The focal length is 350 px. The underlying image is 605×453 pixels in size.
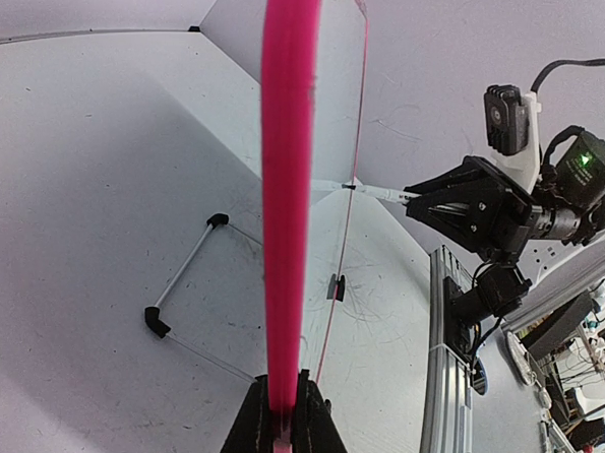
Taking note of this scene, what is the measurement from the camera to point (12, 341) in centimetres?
15.7

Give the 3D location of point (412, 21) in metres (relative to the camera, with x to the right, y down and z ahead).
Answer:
(0.214, -0.387, 0.558)

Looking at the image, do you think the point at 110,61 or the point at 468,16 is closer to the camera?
the point at 110,61

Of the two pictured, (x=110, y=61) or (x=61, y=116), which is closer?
(x=61, y=116)

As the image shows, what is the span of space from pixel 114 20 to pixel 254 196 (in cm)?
39.6

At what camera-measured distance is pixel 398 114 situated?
0.647 m

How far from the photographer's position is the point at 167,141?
375mm

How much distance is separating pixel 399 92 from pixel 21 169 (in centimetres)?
62.7

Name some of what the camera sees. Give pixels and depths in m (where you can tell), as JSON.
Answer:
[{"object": "wire stand", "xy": [181, 271]}, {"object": "pink bar", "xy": [287, 183], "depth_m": 0.045}]

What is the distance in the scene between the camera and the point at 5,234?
188 mm

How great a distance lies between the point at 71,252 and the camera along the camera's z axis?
224 millimetres

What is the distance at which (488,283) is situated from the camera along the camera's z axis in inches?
21.01

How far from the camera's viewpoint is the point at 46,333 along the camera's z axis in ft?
0.581

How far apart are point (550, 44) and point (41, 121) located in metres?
0.805

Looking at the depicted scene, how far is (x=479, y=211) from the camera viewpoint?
265mm

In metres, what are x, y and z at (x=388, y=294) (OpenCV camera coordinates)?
(0.131, 0.102, 0.508)

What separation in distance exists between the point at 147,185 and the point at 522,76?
66.3 centimetres

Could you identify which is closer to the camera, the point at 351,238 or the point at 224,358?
the point at 224,358
